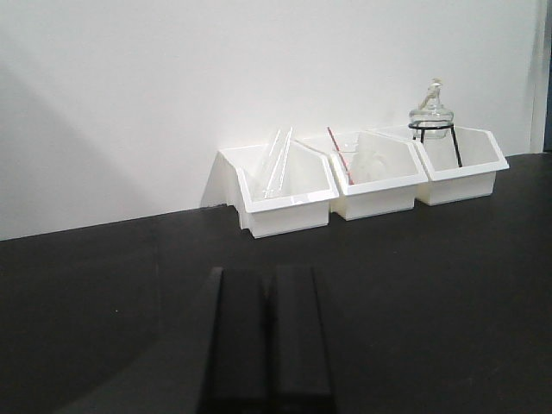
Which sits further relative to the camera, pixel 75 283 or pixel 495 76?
pixel 495 76

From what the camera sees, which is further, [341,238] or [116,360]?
[341,238]

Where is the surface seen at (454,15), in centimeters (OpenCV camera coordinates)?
(39.4, -36.2, 90.1)

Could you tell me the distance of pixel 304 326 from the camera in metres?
0.088

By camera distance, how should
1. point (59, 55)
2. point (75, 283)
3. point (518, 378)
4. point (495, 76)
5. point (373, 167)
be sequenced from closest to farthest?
1. point (518, 378)
2. point (75, 283)
3. point (59, 55)
4. point (373, 167)
5. point (495, 76)

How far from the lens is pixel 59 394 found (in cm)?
38.0

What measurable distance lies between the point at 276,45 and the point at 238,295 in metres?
0.776

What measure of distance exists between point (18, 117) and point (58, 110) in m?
0.064

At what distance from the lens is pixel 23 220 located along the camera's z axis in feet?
2.536

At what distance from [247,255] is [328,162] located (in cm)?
20.7

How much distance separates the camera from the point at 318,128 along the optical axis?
884mm

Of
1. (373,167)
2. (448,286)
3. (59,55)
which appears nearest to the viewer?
(448,286)

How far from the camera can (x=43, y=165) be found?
2.491 feet

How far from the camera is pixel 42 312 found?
1.698 ft

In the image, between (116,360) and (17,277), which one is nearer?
(116,360)

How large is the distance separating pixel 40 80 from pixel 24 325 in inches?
16.79

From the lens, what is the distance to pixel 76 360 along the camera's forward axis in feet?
1.390

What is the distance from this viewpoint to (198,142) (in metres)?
0.824

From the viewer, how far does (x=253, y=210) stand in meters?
0.639

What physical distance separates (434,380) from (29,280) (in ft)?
1.755

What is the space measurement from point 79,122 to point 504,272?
0.698 m

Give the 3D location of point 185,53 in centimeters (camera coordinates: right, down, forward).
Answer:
(-14.7, -24.5, 77.6)

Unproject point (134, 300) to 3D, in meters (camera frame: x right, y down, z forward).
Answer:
(-0.162, 0.139, 0.526)
